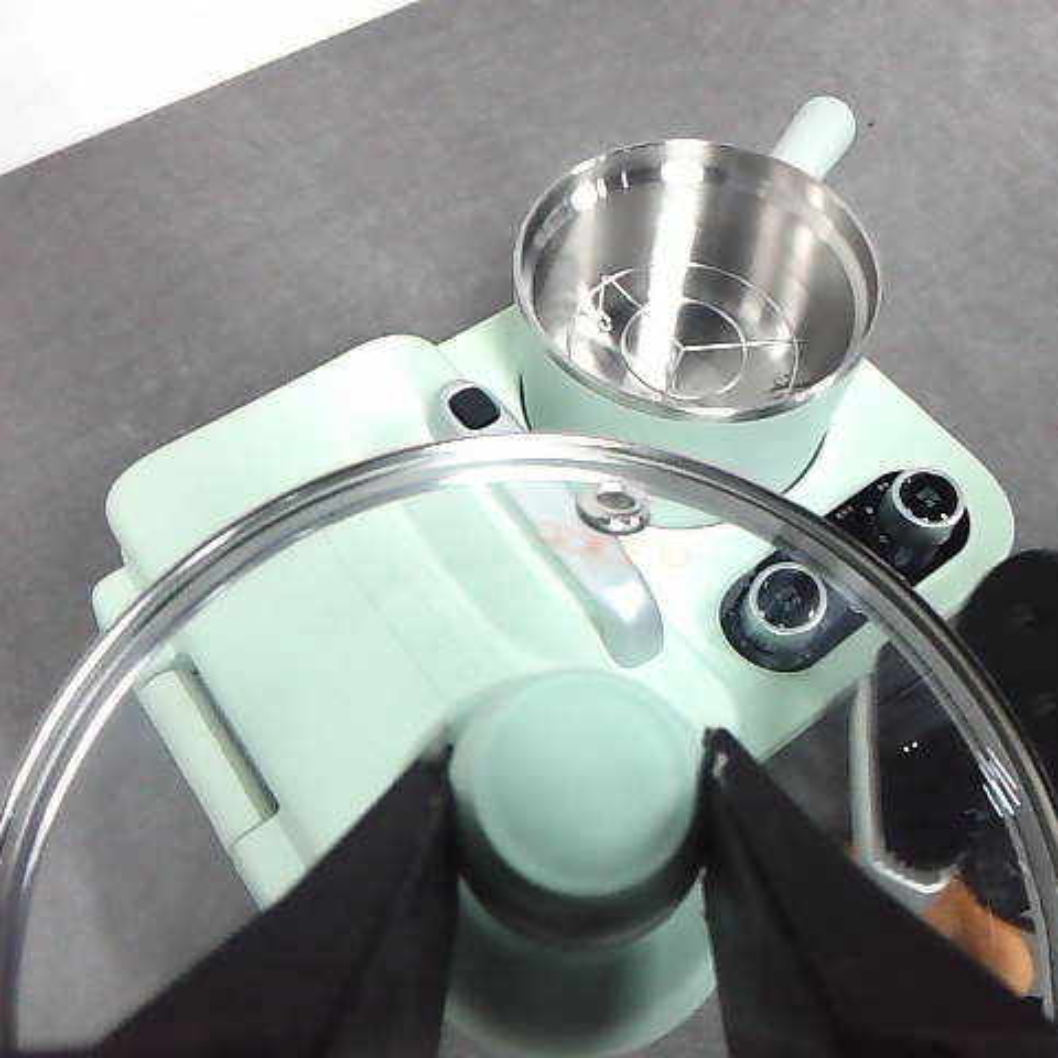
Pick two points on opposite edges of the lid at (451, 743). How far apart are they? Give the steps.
Real size ≈ 15.2 cm
Edge pixels: (31, 743), (1019, 743)
Size in pixels = 1019 − 31 = 988 px
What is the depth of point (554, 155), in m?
0.655
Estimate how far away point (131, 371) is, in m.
0.560
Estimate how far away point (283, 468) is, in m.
0.436
